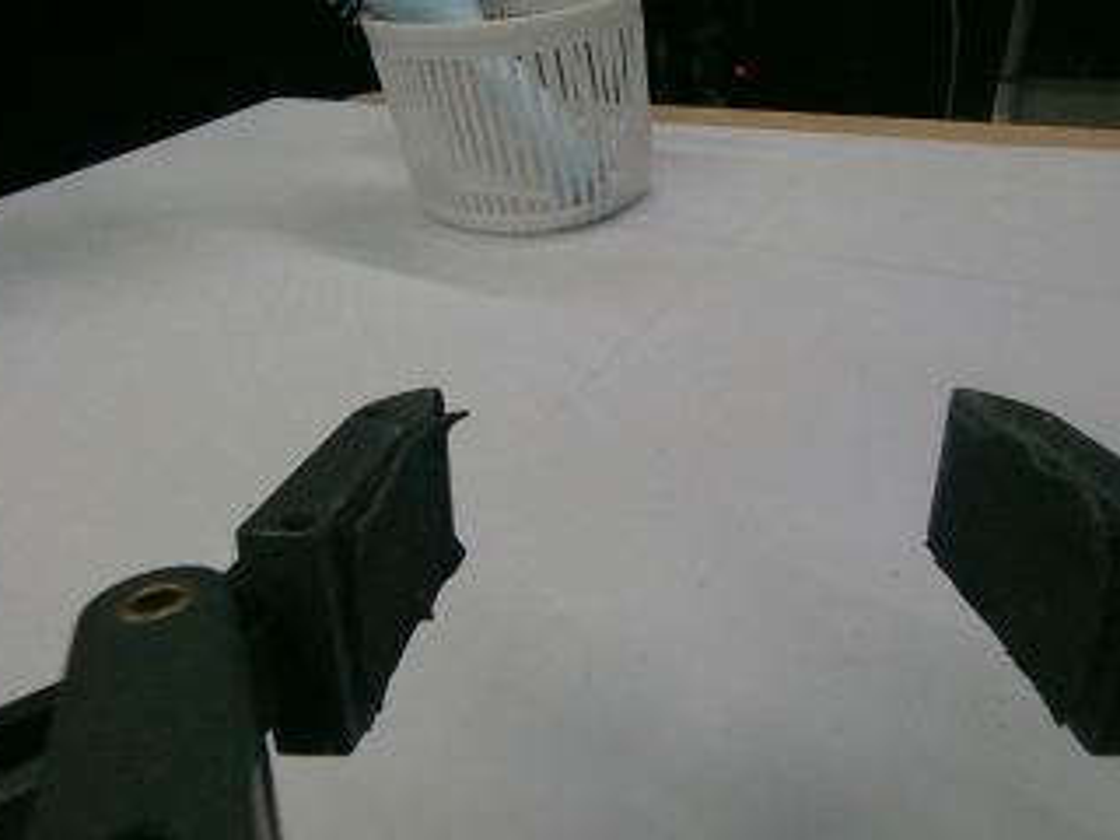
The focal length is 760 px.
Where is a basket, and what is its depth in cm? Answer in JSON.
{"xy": [516, 89], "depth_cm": 31.1}
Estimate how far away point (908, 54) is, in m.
1.504
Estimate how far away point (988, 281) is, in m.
0.279
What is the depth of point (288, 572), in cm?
6.6
